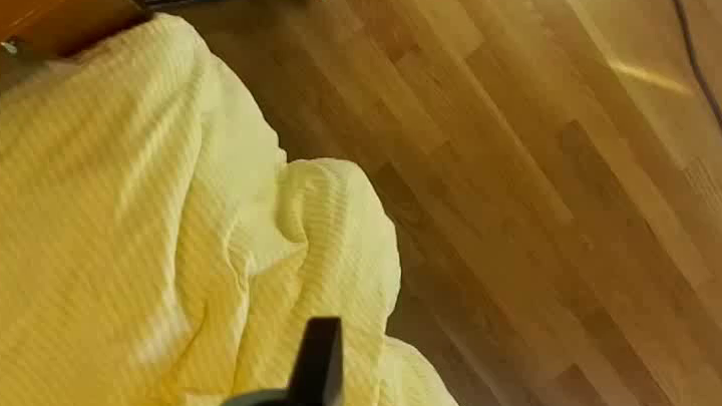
**Question:** Is pixel (214, 323) more than 0.2 m from where the picture was taken? Write 1 for yes and 0 for no.
**Answer:** 1

**Question:** Is pixel (536, 157) more than 0.97 m from where the picture was taken? Write 1 for yes and 0 for no.
**Answer:** 1

**Question:** Is pixel (242, 167) more than 0.5 m from where the picture was taken? Write 1 for yes and 0 for no.
**Answer:** 1

**Question:** Is pixel (567, 229) more than 3 m from where the picture was taken? Write 1 for yes and 0 for no.
**Answer:** 0

**Question:** Is pixel (161, 344) more than 0.4 m from where the picture was taken? Write 1 for yes and 0 for no.
**Answer:** 1

**Question:** Is pixel (357, 250) more than 0.3 m from where the picture was taken? Write 1 for yes and 0 for no.
**Answer:** 1

**Question:** What's the camera's distance to pixel (499, 311)?
**Answer:** Approx. 1.781 m

**Question:** Please determine how far apart pixel (161, 344) and pixel (357, 250) are.
**Answer:** Approx. 0.210 m

